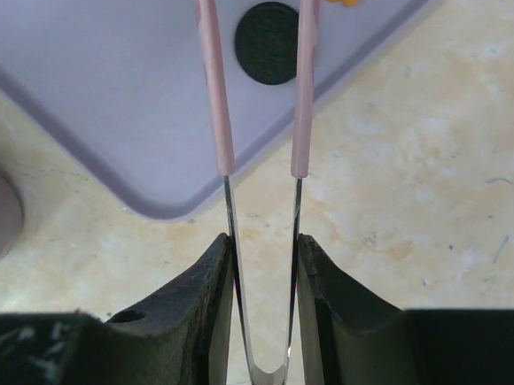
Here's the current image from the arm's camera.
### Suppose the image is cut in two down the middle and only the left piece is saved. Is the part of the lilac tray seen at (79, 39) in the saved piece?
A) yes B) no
A)

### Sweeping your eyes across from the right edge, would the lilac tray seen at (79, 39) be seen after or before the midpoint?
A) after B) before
A)

